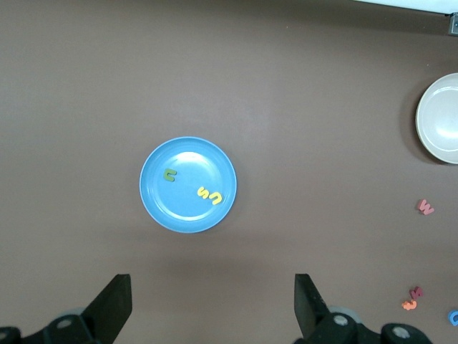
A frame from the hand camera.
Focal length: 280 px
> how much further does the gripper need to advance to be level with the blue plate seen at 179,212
0.417 meters
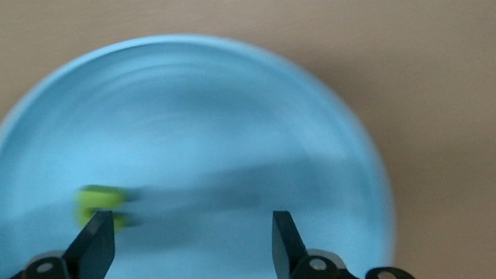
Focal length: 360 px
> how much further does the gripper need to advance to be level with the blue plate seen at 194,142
0.020 meters
